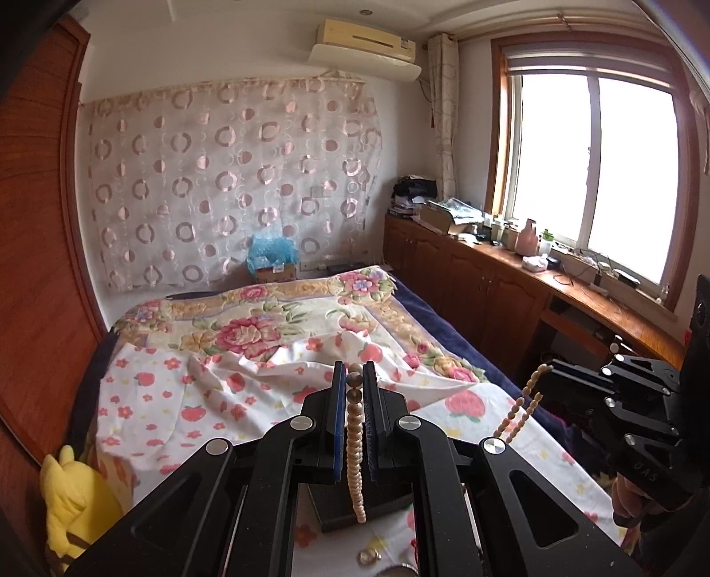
viewer distance to the spot at (435, 177): 2.00 m
nearest to cam (the spot at (405, 268)|the spot at (477, 397)): the spot at (477, 397)
the spot at (194, 123) distance from viewpoint: 1.27 m
3D dist the spot at (477, 397) to the spot at (256, 161): 1.85 m
the spot at (256, 161) camera range: 1.60 m
